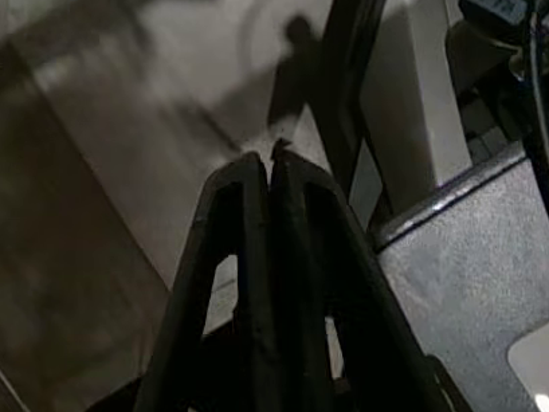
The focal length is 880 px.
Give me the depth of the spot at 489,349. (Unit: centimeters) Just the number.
25.2
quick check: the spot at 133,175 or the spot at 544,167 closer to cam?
spot at 544,167
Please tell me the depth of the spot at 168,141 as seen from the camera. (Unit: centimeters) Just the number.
100.7
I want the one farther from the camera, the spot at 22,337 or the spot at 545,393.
spot at 22,337
